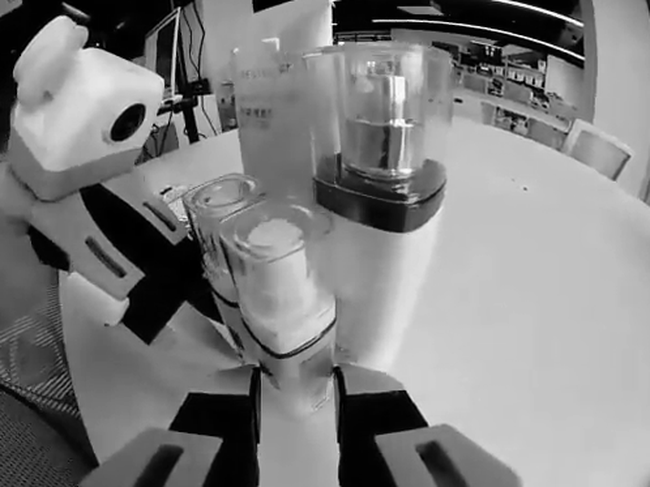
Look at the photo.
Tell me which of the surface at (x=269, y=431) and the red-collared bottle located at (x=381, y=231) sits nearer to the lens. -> red-collared bottle located at (x=381, y=231)
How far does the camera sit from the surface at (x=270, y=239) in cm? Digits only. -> 7.3
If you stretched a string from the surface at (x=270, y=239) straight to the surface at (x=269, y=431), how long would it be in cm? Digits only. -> 11.8
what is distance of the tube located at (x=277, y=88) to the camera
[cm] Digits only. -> 8.5
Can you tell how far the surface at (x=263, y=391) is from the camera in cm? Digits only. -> 14.4
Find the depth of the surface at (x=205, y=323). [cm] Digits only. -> 12.1
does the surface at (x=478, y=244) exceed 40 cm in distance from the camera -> No
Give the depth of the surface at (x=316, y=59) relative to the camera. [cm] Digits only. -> 7.1
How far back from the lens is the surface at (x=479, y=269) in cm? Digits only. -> 22.6
